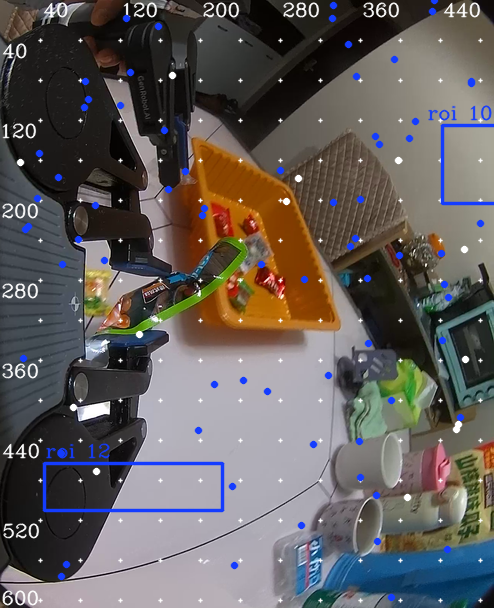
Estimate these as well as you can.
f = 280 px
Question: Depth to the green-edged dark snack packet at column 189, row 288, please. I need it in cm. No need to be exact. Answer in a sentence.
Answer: In this image, the depth of the green-edged dark snack packet at column 189, row 288 is roughly 14 centimeters.

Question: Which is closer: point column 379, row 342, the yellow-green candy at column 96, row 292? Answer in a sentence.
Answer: When point column 379, row 342 and the yellow-green candy at column 96, row 292 are compared by distance to the camera, the closer is the yellow-green candy at column 96, row 292.

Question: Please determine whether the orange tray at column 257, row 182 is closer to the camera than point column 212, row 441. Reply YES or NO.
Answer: NO

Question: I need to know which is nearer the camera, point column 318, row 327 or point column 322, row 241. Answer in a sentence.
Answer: Comparing point column 318, row 327 and point column 322, row 241, the smaller distance from the camera belongs to point column 318, row 327.

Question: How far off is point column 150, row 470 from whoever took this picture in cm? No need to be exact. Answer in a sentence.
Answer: Point column 150, row 470 lies at roughly 21 centimeters from the camera.

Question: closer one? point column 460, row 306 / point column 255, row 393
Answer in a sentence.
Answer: The nearer to the camera, of point column 460, row 306 and point column 255, row 393, is point column 255, row 393.

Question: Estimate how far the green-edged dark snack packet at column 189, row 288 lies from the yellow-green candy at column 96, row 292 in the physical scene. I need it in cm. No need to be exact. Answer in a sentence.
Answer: A string stretched from the yellow-green candy at column 96, row 292 to the green-edged dark snack packet at column 189, row 288 would measure 14 centimeters.

